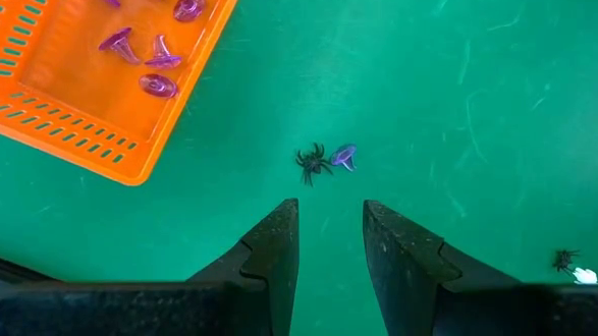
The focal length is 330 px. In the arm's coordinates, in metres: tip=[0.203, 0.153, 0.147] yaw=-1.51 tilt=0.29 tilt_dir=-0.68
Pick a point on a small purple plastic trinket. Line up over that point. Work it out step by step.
Small purple plastic trinket: pixel (343, 156)
Where the gripper would land: (277, 155)
Offset right in the picture ≈ 0.055 m
Offset up in the picture ≈ -0.002 m
Picture right, in the arm's axes = (cos(yaw), sin(yaw)) = (cos(-1.51), sin(-1.51)) = (0.061, -0.998)
Picture up, in the arm's axes = (-sin(yaw), cos(yaw)) = (0.998, 0.061)
Move = offset right × picture right + offset up × picture up = 0.055 × (0.061, -0.998) + (-0.002) × (0.998, 0.061) = (0.001, -0.055) m
Target = tip + move = (0.203, 0.153) + (0.001, -0.055) = (0.204, 0.098) m
Length of the move = √(0.001² + (-0.055)²) = 0.055 m
Lined up to begin with (within 0.02 m)? 0.055 ≥ 0.02, so no
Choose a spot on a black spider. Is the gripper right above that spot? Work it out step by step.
Black spider: pixel (312, 162)
Where the gripper would land: (277, 155)
Offset right in the picture ≈ 0.029 m
Offset up in the picture ≈ -0.007 m
Picture right, in the arm's axes = (cos(yaw), sin(yaw)) = (cos(-1.51), sin(-1.51)) = (0.061, -0.998)
Picture up, in the arm's axes = (-sin(yaw), cos(yaw)) = (0.998, 0.061)
Move = offset right × picture right + offset up × picture up = 0.029 × (0.061, -0.998) + (-0.007) × (0.998, 0.061) = (-0.005, -0.029) m
Target = tip + move = (0.203, 0.153) + (-0.005, -0.029) = (0.198, 0.124) m
Length of the move = √((-0.005)² + (-0.029)²) = 0.029 m
Lined up (within 0.02 m)? 0.029 ≥ 0.02, so no
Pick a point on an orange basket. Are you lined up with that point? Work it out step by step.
Orange basket: pixel (60, 98)
Where the gripper would land: (277, 155)
Offset right in the picture ≈ -0.143 m
Offset up in the picture ≈ 0.044 m
Picture right, in the arm's axes = (cos(yaw), sin(yaw)) = (cos(-1.51), sin(-1.51)) = (0.061, -0.998)
Picture up, in the arm's axes = (-sin(yaw), cos(yaw)) = (0.998, 0.061)
Move = offset right × picture right + offset up × picture up = -0.143 × (0.061, -0.998) + 0.044 × (0.998, 0.061) = (0.035, 0.145) m
Target = tip + move = (0.203, 0.153) + (0.035, 0.145) = (0.238, 0.298) m
Length of the move = √(0.035² + 0.145²) = 0.149 m
Lined up (within 0.02 m)? 0.149 ≥ 0.02, so no
